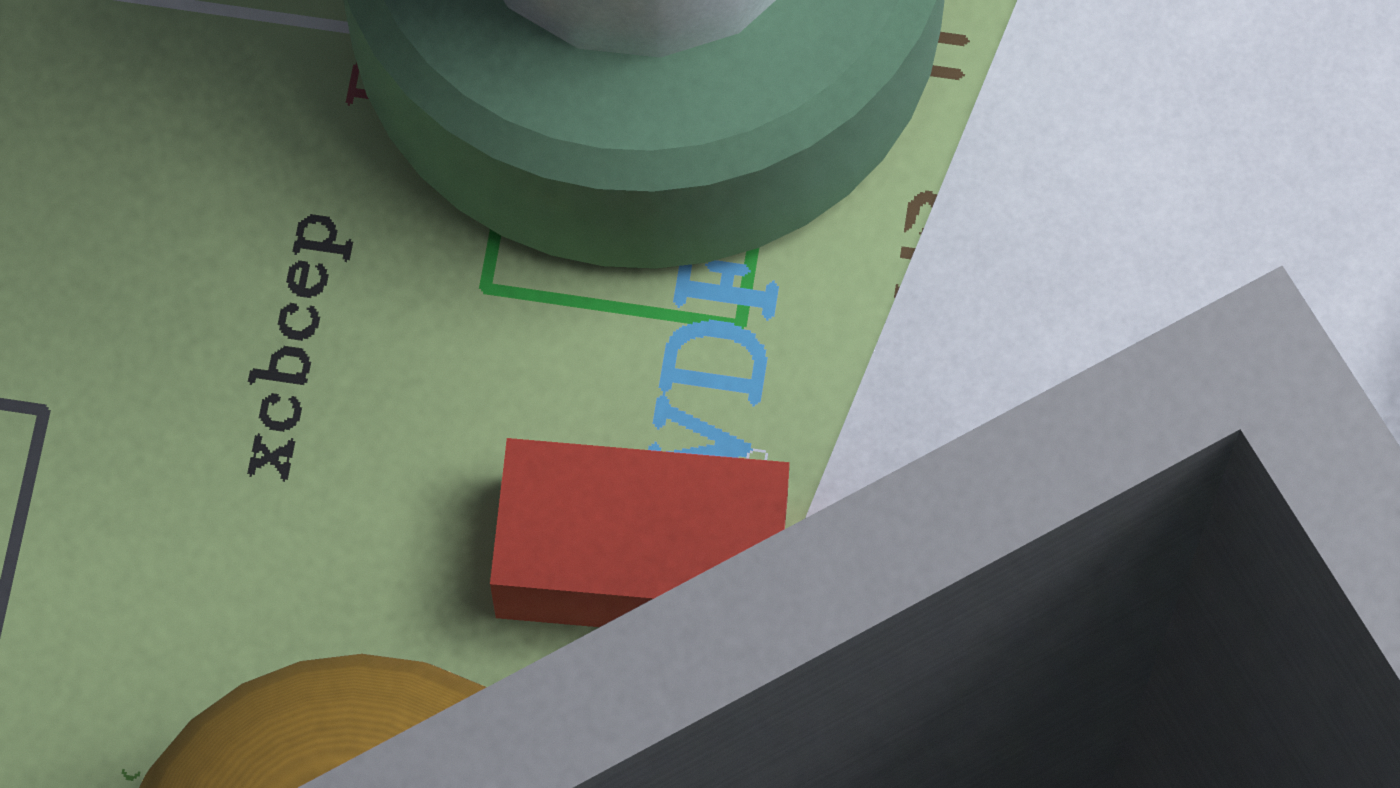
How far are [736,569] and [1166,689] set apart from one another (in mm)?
79

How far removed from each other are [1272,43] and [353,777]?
11.51 inches

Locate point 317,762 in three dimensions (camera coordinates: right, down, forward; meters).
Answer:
(-0.045, 0.043, 0.481)

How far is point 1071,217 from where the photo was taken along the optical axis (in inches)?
22.17

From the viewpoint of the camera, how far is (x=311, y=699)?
488 mm

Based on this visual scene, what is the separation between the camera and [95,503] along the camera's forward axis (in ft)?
1.804

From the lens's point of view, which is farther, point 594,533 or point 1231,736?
point 594,533

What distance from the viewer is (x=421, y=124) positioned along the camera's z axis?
541mm

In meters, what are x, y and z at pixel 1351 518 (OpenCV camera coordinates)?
(0.050, 0.010, 0.317)

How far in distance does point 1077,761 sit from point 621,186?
5.90 inches

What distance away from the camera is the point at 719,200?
538 millimetres

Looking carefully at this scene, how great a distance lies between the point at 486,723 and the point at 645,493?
0.222m

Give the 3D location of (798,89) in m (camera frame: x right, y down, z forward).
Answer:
(0.013, -0.039, 0.532)

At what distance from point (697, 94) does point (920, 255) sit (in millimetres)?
47

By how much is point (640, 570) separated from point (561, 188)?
0.166 ft

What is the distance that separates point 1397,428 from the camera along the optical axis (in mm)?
553

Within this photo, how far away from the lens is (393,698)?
0.488 metres

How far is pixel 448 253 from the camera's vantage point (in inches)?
22.12

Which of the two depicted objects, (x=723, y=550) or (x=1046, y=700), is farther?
(x=723, y=550)

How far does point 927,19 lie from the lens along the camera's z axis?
53.9cm
